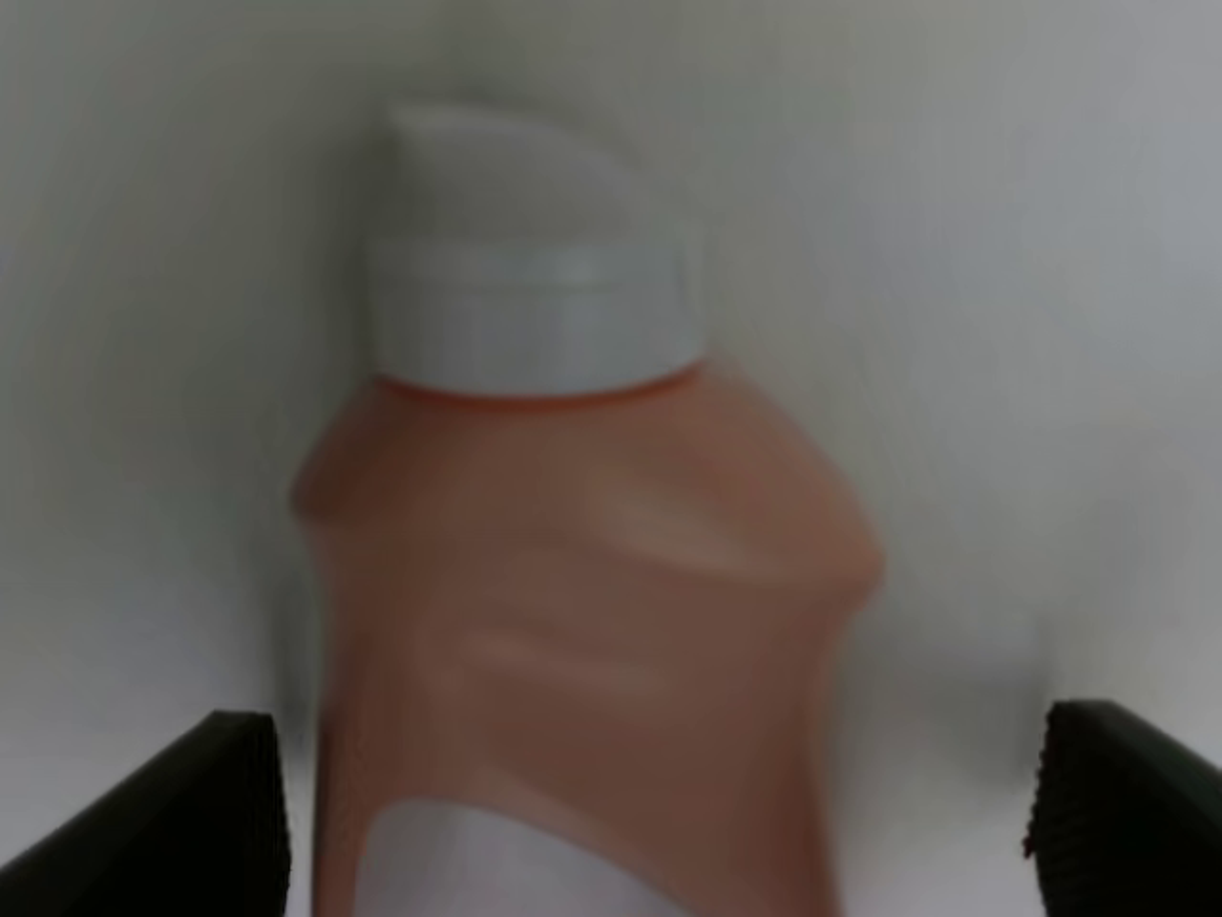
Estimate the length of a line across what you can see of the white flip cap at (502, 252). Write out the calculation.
True size ≈ 3.1 cm
Edges: (373, 252), (694, 252)
Size in the image = 694 − 373 = 321 px
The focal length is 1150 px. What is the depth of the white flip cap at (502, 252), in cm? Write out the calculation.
Depth = focal length × true size ÷ size in the image = 1150 × 3.1 ÷ 321 = 11.1 cm
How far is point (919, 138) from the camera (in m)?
0.107
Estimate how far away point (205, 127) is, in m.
0.110
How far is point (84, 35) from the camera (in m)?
0.108
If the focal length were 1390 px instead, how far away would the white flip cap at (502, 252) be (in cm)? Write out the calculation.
Depth = focal length × true size ÷ size in the image = 1390 × 3.1 ÷ 321 = 13.4 cm
